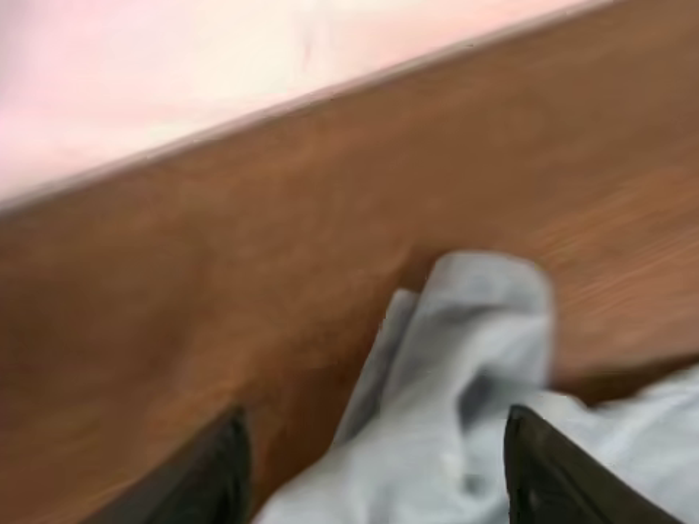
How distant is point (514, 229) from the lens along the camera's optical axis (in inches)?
7.24

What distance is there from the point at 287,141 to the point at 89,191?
7.8 centimetres

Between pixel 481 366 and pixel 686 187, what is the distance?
0.124 meters

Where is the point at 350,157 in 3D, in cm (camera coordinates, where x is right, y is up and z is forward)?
(0.1, 4.2, 19.1)

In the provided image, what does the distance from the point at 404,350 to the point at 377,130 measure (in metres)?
0.090

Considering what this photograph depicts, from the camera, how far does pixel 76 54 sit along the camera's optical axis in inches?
5.83

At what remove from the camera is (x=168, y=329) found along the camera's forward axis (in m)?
0.176

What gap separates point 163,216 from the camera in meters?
0.186

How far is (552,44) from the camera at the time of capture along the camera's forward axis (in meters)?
0.203

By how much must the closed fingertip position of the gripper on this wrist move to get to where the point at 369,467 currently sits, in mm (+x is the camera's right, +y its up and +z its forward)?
(0, -26, 41)

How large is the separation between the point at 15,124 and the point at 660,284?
0.240m

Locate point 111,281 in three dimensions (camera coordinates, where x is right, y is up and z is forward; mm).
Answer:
(-88, -7, 180)

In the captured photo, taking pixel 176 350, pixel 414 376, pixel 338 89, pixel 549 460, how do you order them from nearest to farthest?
pixel 549 460 < pixel 414 376 < pixel 176 350 < pixel 338 89

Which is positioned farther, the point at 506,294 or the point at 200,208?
the point at 200,208

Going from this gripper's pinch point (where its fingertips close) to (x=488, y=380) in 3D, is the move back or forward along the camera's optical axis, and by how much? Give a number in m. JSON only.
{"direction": "forward", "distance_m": 0.057}

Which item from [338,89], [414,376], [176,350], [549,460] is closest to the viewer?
[549,460]

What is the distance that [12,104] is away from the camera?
15.5 cm

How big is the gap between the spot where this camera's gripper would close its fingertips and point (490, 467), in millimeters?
72

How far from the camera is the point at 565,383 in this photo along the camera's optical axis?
170 mm

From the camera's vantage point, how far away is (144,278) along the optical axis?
181mm

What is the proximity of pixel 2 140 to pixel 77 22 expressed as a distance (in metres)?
0.054

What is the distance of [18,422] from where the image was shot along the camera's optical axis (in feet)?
0.557

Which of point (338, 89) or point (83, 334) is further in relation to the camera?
point (338, 89)

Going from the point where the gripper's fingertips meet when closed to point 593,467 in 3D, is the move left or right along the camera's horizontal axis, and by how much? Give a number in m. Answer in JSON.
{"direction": "right", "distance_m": 0.029}

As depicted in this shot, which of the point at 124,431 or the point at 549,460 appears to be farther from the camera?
the point at 124,431

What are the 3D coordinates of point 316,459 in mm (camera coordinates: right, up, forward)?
(-11, -69, 165)

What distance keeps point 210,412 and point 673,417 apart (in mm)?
170
